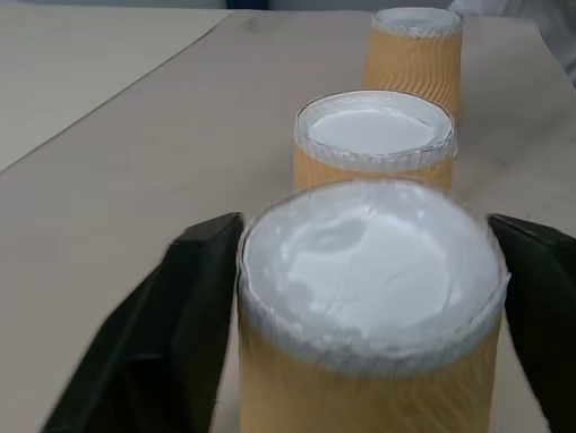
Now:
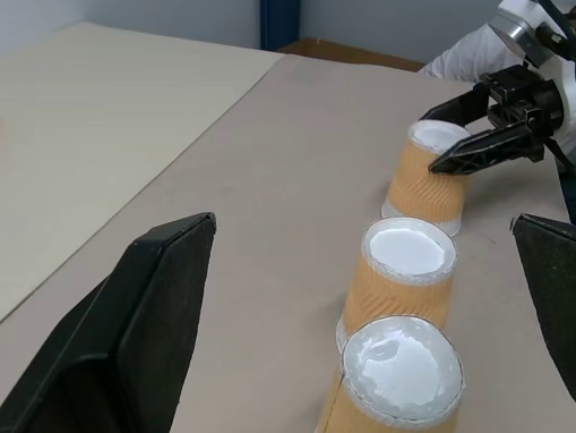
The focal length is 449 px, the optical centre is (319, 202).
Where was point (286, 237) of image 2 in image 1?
[223, 182]
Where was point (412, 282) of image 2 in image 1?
[379, 169]
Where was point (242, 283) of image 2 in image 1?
[153, 242]
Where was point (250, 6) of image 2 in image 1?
out of view
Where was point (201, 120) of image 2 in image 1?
[131, 74]
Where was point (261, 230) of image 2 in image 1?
[190, 177]
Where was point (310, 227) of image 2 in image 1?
[256, 168]
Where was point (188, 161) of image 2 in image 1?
[106, 114]
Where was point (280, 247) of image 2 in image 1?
[212, 194]
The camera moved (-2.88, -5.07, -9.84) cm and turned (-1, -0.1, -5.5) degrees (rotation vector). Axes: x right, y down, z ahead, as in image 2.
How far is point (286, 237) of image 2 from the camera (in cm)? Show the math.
Same point in image 1: (223, 182)
Lens distortion: small
With the camera's turn undone = (223, 182) rotated by (1, 0.1, 5.5) degrees = (226, 165)
Shift in y = 165 - 237 = -72 px
Pixels from centre = 165 - 202 = -37 px
Depth = (focal length * move down - pixels from centre * move ahead) / shift = (449 * (-5.07) - (-37) * (-9.84)) / (-72) = (-2276.43 - 364.08) / (-72) = -2640.51 / (-72) = 36.7 cm
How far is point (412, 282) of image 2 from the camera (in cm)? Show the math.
Same point in image 1: (379, 169)
Lens distortion: small
With the camera's turn undone = (379, 169) rotated by (1, 0.1, 5.5) degrees = (383, 167)
Shift in y = 167 - 282 = -115 px
Pixels from centre = 167 - 202 = -35 px
Depth = (focal length * move down - pixels from centre * move ahead) / shift = (449 * (-5.07) - (-35) * (-9.84)) / (-115) = (-2276.43 - 344.4) / (-115) = -2620.83 / (-115) = 22.8 cm
